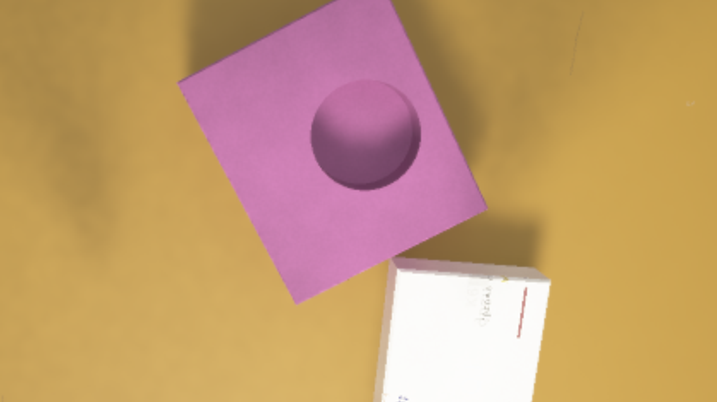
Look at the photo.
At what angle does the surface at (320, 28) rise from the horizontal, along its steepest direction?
Approx. 0 degrees.
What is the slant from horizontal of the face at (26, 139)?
Approx. 0 degrees.
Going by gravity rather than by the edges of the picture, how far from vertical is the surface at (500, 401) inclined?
Approx. 90 degrees.
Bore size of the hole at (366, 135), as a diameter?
Approx. 2.7 cm.
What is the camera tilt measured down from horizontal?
Approx. 78 degrees.
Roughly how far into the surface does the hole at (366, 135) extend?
Approx. 1.1 cm.
